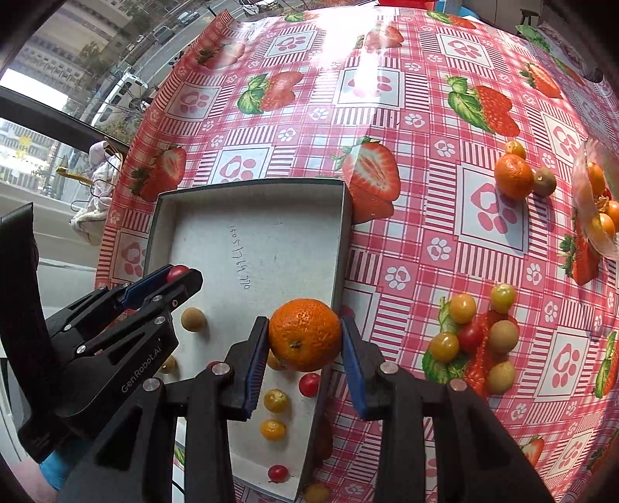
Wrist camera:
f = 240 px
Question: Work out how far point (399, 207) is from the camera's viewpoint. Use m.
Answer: Approx. 0.174 m.

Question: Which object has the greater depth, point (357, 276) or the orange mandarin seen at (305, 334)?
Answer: Point (357, 276).

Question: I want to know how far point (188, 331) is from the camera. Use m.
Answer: Approx. 0.225 m.

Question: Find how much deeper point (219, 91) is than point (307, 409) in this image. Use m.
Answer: Approx. 0.089 m.

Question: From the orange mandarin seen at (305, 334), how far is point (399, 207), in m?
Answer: Approx. 0.130 m.

